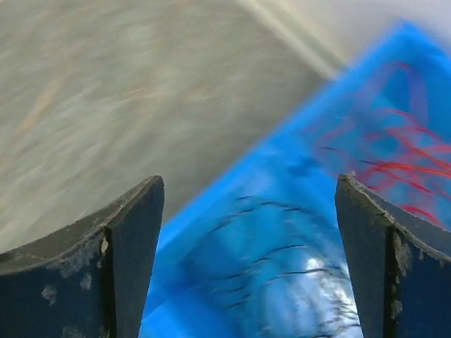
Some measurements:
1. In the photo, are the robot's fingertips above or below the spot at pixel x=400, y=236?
Above
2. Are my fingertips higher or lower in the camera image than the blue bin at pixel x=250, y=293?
Higher
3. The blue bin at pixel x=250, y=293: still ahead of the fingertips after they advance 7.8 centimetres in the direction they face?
No
